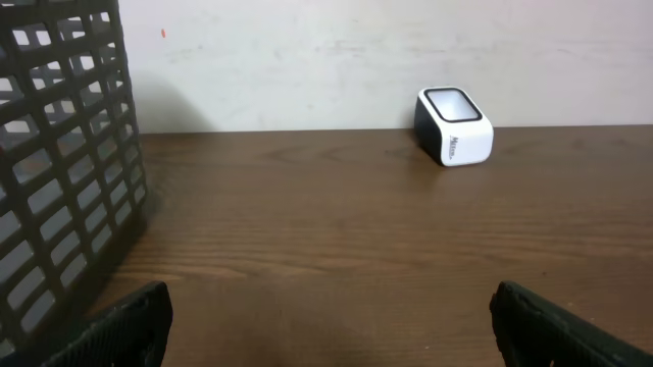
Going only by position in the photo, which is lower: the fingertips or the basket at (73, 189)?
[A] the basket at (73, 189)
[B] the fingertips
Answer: B
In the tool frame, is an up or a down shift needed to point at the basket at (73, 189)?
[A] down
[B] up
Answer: A
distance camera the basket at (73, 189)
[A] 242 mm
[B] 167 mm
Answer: A
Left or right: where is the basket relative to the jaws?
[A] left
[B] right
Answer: A
